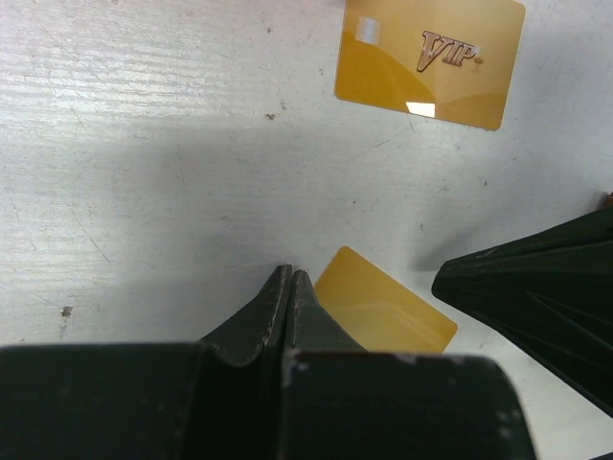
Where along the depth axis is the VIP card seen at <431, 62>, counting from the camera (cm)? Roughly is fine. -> 15
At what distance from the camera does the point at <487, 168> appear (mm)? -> 176
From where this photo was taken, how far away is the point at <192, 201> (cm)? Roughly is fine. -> 13
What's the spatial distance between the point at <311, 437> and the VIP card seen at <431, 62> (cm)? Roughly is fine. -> 16
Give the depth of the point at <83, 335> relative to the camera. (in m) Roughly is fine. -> 0.13
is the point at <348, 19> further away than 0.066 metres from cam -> yes
